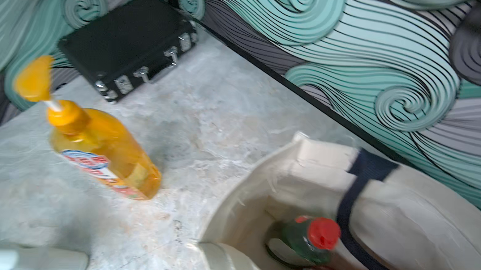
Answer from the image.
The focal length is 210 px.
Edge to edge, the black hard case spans 30 cm.
